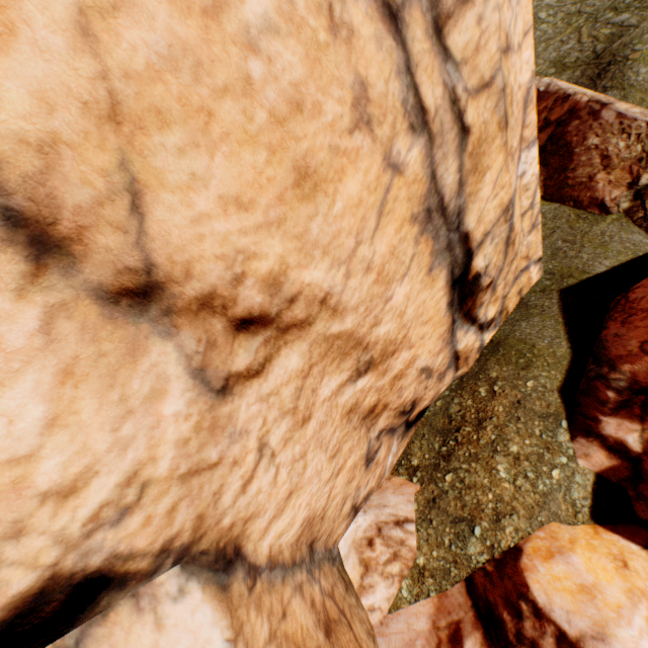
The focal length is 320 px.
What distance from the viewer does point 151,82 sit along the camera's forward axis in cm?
206

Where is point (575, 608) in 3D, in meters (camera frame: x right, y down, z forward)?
(4.08, 4.61, 5.25)

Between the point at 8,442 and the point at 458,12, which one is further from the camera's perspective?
the point at 458,12

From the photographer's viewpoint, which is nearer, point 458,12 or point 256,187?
point 256,187

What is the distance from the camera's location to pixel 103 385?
2.32m

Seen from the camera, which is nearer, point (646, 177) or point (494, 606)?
point (494, 606)

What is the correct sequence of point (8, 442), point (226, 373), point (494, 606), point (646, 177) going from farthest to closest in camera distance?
point (646, 177)
point (494, 606)
point (226, 373)
point (8, 442)

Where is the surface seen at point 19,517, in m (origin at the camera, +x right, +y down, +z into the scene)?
(-1.99, 1.27, 2.12)

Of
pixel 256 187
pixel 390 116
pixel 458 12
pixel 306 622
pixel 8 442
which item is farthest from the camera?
pixel 306 622

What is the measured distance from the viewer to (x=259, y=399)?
3.65m

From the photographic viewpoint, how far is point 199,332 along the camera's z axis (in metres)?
2.85

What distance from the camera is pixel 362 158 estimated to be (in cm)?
354

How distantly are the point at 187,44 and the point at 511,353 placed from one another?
9752 millimetres

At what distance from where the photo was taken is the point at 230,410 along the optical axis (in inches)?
131

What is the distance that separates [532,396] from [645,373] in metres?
2.19

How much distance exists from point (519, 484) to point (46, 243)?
8783 mm

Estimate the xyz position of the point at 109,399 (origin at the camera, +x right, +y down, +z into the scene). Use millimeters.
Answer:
(-1568, 552, 2373)

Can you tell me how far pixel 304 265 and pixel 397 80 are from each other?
231cm

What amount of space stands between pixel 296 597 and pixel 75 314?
483cm

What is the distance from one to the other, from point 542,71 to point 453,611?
21407 mm

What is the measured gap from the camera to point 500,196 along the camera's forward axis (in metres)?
6.53

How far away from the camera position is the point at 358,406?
5.75m

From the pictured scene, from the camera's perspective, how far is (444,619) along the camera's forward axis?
5.95 m
